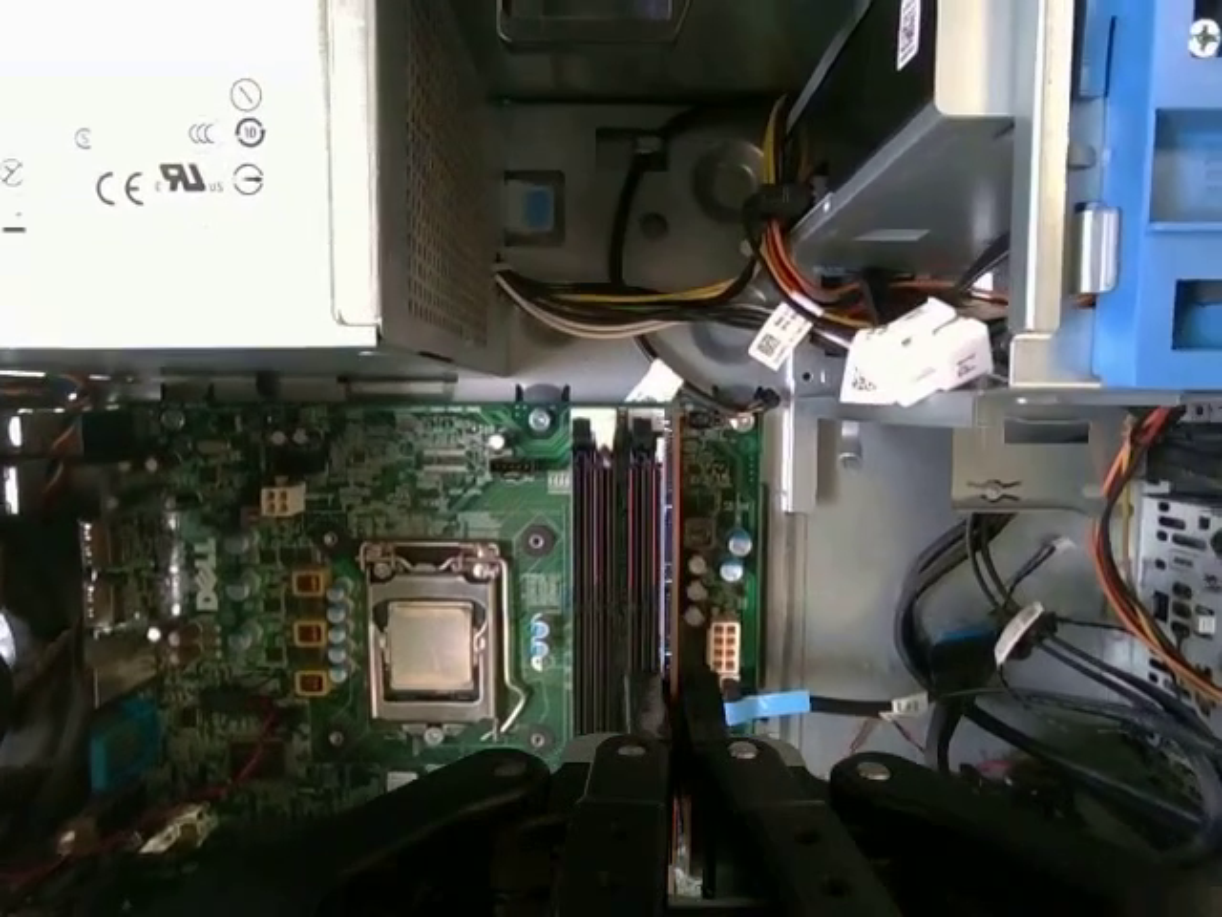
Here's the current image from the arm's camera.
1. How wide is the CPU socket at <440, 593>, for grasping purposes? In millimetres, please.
About 50 millimetres.
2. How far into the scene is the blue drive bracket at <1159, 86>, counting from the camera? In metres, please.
About 0.112 metres.
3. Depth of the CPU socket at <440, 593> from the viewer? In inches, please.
About 10.7 inches.
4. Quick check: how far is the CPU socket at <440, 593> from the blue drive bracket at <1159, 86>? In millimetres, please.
About 238 millimetres.
